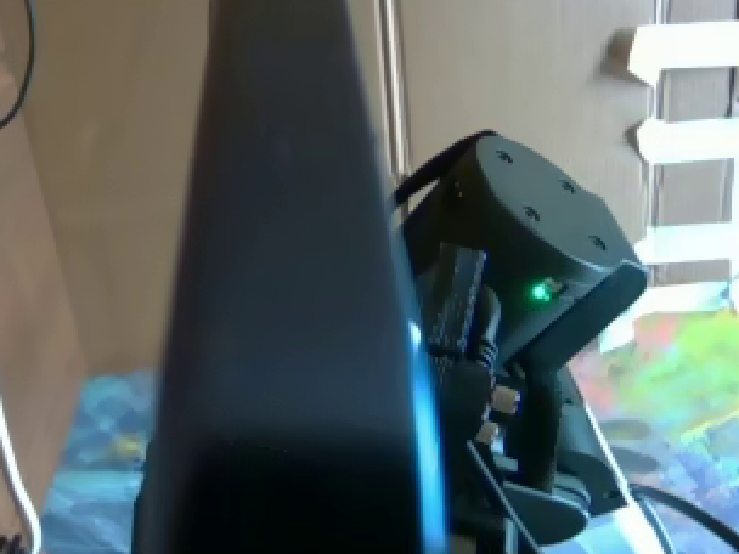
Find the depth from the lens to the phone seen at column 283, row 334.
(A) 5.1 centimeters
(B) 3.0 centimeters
A
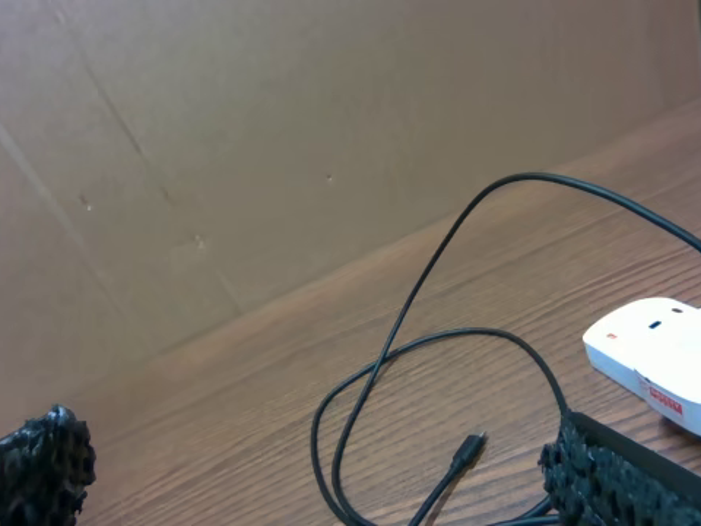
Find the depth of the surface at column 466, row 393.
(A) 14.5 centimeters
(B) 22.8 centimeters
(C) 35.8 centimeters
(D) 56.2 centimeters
C
